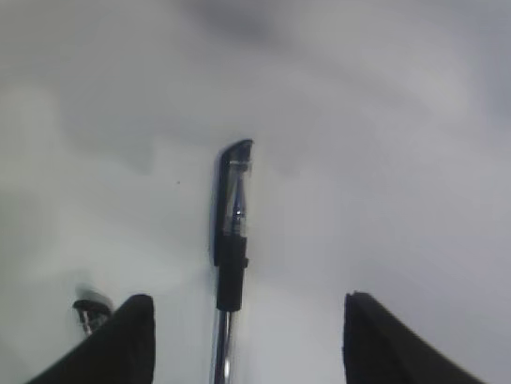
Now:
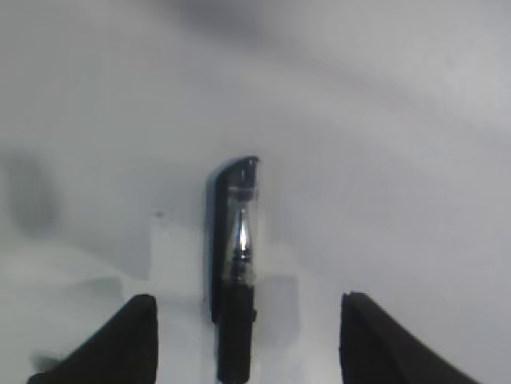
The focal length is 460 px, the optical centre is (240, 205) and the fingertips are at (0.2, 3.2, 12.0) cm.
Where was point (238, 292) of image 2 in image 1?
[234, 240]
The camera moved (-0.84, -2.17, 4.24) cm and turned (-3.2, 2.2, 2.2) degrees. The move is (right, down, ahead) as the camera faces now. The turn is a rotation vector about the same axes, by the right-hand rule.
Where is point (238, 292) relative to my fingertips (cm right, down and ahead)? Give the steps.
Same point in image 1: (234, 240)
Lens distortion: small
Without the rotation = (234, 240) rotated by (3.2, -2.2, -2.2) degrees = (217, 215)
Disparity in y = 215 - 292 = -77 px
Pixels from centre = 215 - 205 = 10 px
Depth = (focal length × move down - pixels from centre × move ahead) / disparity = (460 × (-2.17) - 10 × 4.24) / (-77) = (-998.2 - 42.4) / (-77) = -1040.6 / (-77) = 13.5 cm
Right of the camera = (x - centre x) × depth / focal length = (238 - 240) × 13.5 / 460 = -0.1 cm
Down from the camera = (y - centre y) × depth / focal length = (292 - 205) × 13.5 / 460 = 2.6 cm
Offset = (right, down, depth) - fingertips = (-0.1, 2.6, 13.5) - (0.2, 3.2, 12.0) = (-0.3, -0.6, 1.5) cm
Would the fingertips close on that exact spot? no
